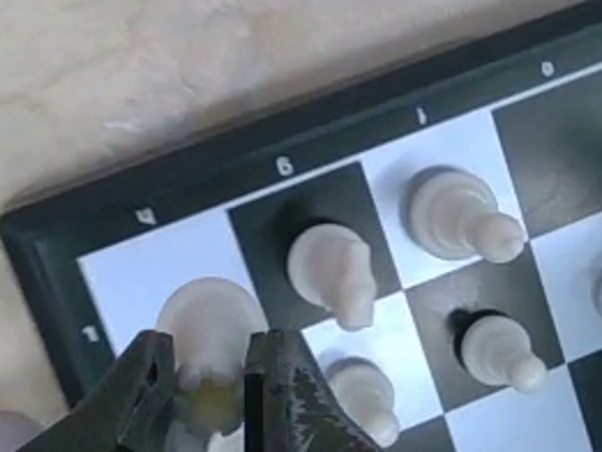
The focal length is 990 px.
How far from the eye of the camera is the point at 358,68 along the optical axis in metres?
0.23

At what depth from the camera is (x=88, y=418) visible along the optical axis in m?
0.10

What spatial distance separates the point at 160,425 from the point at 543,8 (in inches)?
6.57

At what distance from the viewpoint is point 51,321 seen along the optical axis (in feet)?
0.69

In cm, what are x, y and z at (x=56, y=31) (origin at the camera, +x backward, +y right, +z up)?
(-21.7, -5.4, 4.3)

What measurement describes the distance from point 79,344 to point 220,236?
3.8 cm

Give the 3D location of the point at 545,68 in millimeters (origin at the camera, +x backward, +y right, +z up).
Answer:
(-223, 55, 36)

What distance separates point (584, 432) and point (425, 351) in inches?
1.81

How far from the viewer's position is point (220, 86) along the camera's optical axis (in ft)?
0.74

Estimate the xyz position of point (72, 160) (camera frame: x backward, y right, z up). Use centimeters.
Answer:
(-22.2, -5.2, 1.5)

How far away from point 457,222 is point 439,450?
5.7 centimetres

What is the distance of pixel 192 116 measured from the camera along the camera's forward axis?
22.6 centimetres

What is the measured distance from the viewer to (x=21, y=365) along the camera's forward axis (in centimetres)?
22.8

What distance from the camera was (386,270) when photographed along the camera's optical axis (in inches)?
8.81

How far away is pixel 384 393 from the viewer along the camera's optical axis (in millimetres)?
226

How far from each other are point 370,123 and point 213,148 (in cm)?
3.5

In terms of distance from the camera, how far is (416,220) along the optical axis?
0.22 metres
